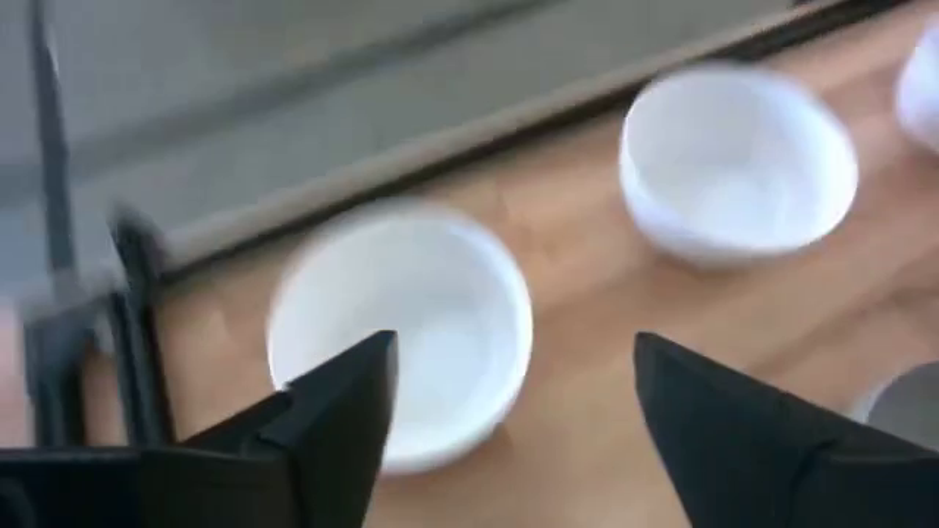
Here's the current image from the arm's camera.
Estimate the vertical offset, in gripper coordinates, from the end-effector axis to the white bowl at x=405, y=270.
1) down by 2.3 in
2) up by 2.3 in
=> 1
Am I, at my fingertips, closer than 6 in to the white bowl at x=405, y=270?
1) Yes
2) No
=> 2
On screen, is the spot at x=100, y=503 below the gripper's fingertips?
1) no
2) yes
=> 2
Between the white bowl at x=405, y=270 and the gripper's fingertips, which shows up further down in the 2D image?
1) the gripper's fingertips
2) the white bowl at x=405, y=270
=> 1
